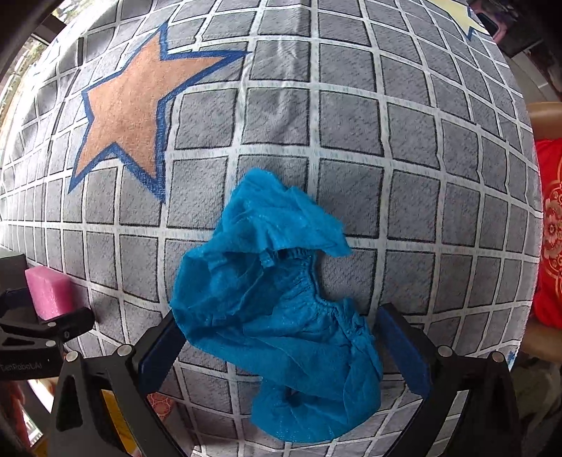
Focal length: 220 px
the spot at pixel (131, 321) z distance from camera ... 0.110 meters
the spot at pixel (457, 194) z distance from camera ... 0.100 meters
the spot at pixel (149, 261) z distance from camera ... 0.108 meters
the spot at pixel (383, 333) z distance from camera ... 0.094 meters
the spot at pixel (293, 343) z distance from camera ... 0.083 meters
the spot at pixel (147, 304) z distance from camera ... 0.109 meters
